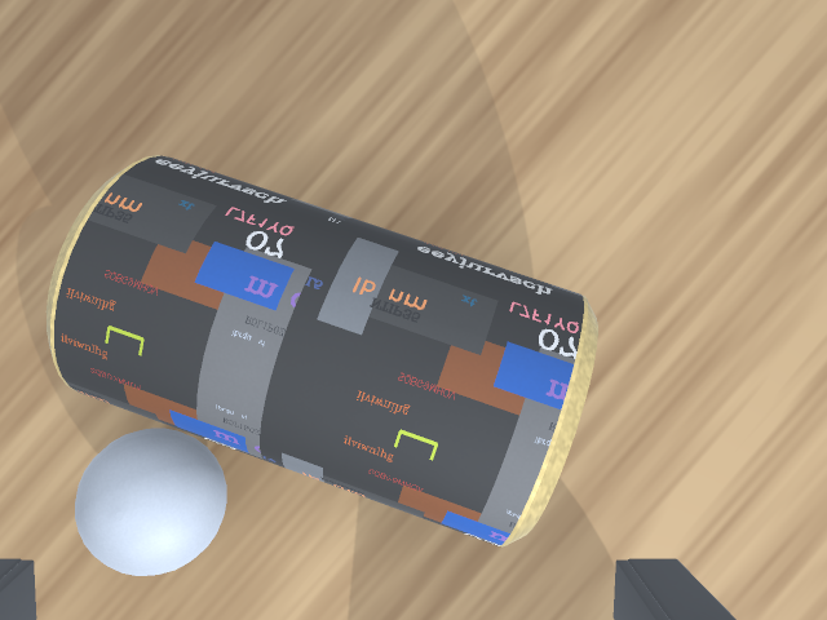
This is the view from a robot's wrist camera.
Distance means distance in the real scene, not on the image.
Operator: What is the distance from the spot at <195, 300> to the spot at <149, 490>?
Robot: 5.8 cm.
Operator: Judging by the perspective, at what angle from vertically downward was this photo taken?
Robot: 5°.
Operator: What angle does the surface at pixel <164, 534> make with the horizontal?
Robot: 36°.
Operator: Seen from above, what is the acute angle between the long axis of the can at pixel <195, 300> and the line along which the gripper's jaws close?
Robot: 19°.
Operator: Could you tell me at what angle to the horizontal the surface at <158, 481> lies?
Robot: 36°.
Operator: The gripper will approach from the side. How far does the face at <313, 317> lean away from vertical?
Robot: 82°.
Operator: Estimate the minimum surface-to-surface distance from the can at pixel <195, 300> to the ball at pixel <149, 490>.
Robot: 0.6 cm.
